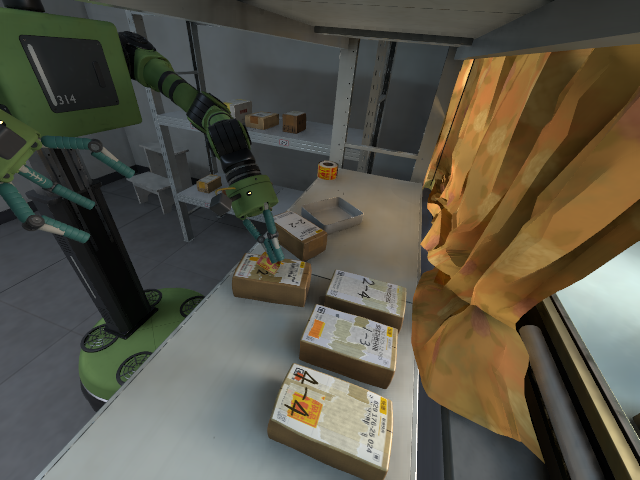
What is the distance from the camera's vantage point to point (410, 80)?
1.775 metres

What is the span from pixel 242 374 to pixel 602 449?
1.551 feet

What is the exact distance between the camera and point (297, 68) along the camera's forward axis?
1.951 meters

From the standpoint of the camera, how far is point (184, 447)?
13.09 inches

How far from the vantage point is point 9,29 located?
0.474 m

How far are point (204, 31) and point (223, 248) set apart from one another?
1659 millimetres

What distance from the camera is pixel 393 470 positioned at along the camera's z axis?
33.1cm

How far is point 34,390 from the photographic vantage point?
44.67 inches

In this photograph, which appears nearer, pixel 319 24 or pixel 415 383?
pixel 415 383

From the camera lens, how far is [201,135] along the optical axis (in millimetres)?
2511

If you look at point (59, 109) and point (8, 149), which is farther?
point (59, 109)

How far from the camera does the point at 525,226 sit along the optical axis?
14.21 inches

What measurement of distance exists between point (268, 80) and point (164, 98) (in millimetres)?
1090

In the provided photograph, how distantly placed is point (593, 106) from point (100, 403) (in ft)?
5.010

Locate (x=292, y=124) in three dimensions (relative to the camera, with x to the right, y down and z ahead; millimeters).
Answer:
(-146, -614, 1408)

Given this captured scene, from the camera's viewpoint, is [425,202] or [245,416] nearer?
[245,416]

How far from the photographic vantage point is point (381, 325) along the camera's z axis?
0.440 m

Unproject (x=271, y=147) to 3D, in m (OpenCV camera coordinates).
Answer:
(-0.430, -0.821, 2.350)

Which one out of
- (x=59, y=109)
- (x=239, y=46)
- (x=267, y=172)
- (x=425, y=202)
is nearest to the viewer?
(x=59, y=109)

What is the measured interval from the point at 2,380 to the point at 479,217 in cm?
193.3

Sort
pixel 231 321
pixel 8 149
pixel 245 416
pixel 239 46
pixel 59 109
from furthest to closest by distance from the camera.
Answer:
pixel 239 46 → pixel 59 109 → pixel 231 321 → pixel 245 416 → pixel 8 149

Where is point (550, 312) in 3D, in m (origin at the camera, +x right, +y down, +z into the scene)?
(0.413, 0.130, 0.475)

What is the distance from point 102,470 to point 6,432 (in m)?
1.265
